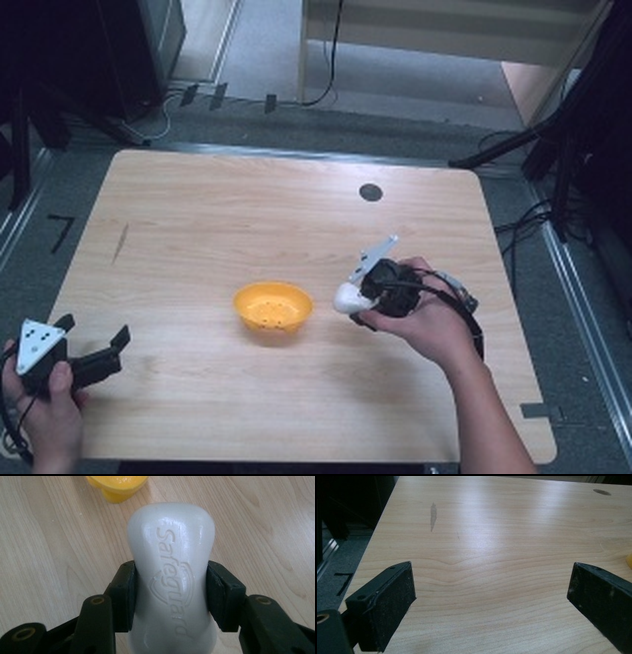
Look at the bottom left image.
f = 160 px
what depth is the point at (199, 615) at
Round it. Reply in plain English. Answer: The camera is 8 cm from the point at (199, 615).
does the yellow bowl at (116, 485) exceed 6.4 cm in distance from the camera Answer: Yes
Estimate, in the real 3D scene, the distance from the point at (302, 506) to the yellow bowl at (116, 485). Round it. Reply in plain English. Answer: Estimated: 21 cm.
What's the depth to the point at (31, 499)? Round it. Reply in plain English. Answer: 17 cm, roughly.
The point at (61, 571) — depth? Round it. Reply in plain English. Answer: 17 cm from the camera.
